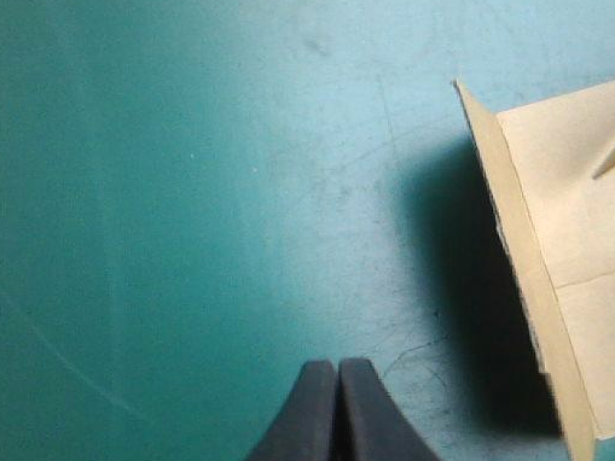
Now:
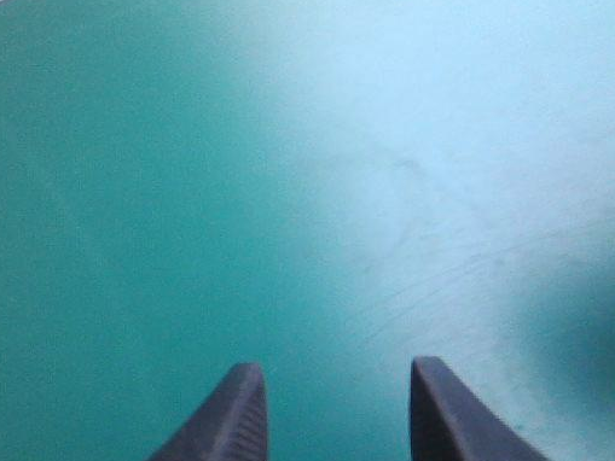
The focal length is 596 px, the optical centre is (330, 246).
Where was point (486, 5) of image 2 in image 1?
out of view
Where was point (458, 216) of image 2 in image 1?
[488, 42]
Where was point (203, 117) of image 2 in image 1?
out of view
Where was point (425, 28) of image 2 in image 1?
out of view
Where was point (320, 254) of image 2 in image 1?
[331, 54]
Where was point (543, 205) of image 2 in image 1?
[576, 47]
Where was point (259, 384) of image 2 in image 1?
on the gripper
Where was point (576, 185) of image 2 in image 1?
[613, 32]
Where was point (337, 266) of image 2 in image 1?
[348, 72]
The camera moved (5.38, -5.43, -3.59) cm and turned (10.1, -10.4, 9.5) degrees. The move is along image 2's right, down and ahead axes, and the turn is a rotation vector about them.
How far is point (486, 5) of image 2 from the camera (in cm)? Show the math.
In image 1: out of view, so can't triangulate
Depth ~ 40.5 cm
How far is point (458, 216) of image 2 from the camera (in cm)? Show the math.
In image 1: (488, 42)
Lens distortion: small
With the camera's turn undone = (488, 42) rotated by (-10.1, 10.4, -9.5) degrees = (571, 113)
Disparity in x = 571 - 458 = 113 px
Pixels from centre = 571 - 330 = 241 px
Depth = (focal length * move right - pixels from centre * move ahead) / disparity = (596 * 5.38 - 241 * (-3.59)) / 113 = (3206.48 - (-865.19)) / 113 = 4071.67 / 113 = 36.0 cm
